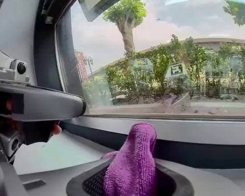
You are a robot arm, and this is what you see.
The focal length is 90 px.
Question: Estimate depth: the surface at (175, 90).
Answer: 16.1 centimeters

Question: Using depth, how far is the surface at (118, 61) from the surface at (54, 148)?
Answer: 34.9 centimeters

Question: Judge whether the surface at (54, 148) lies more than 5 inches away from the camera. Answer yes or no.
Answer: yes

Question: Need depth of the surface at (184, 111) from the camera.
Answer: 15.3 centimeters

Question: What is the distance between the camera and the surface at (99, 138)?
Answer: 19.6 centimeters

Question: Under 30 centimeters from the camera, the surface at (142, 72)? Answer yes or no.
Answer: yes

